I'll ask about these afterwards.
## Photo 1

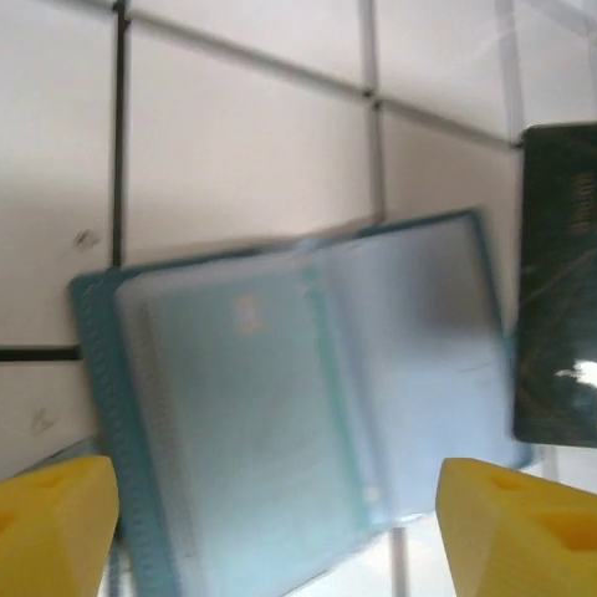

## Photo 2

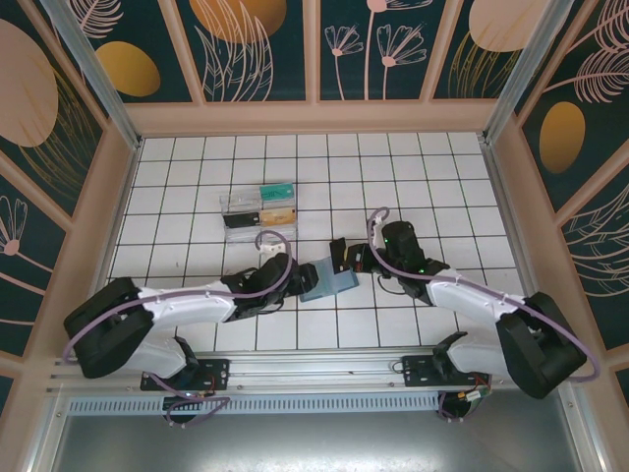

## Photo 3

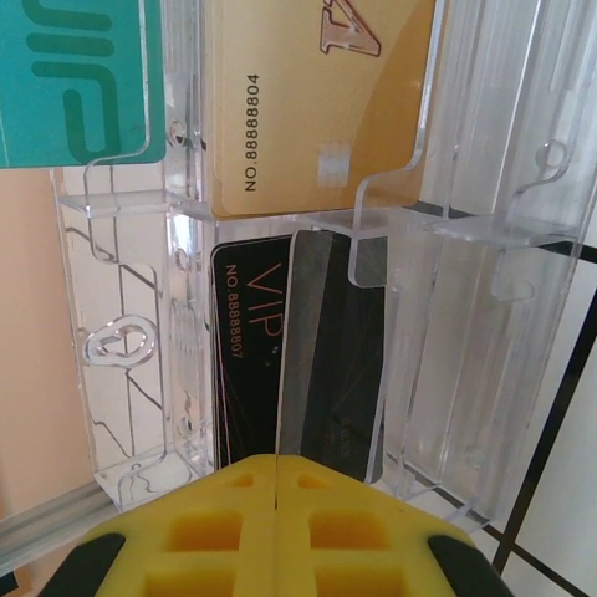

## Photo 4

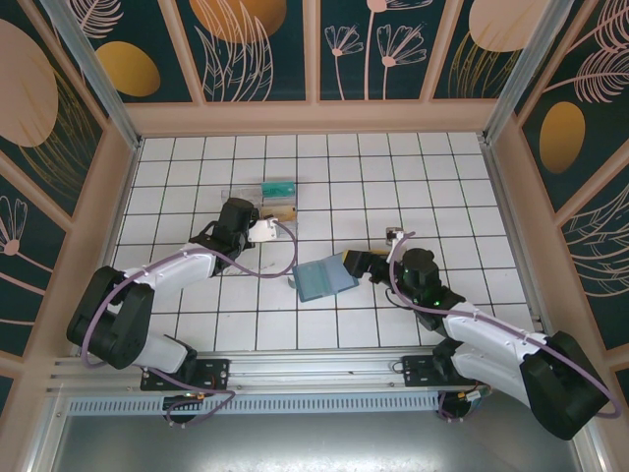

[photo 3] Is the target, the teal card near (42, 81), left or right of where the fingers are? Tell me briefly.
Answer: It's left for the teal card near (42, 81).
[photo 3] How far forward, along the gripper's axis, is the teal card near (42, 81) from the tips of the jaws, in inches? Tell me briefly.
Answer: 2.5 inches in the pointing direction.
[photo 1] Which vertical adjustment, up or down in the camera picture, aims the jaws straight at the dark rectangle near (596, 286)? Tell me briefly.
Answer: Up from the camera's view.
